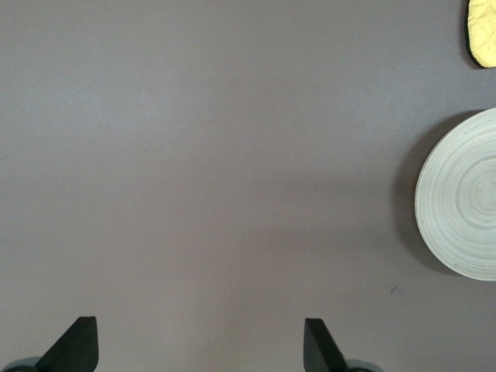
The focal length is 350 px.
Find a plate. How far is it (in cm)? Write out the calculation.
Position in the image: (462, 193)
Edges: (462, 123), (462, 274)
Size in the image = 274 - 123 = 151 px
True size ≈ 26.2 cm
Depth = focal length × true size / size in the image = 350 × 26.2 / 151 = 60.7 cm
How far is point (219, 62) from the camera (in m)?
0.585
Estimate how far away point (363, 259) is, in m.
0.650
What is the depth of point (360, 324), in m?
0.675
